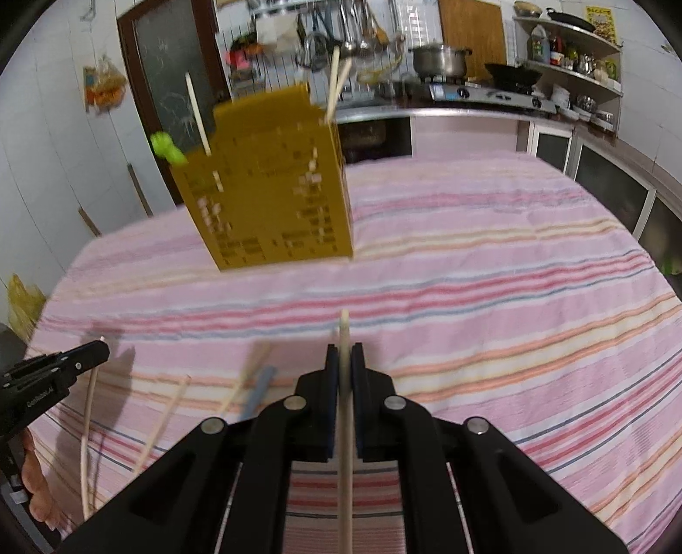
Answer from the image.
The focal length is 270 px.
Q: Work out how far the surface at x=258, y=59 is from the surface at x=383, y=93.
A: Approximately 68.7 cm.
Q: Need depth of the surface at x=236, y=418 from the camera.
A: Approximately 15.7 cm.
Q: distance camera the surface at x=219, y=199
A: Approximately 22.0 cm.
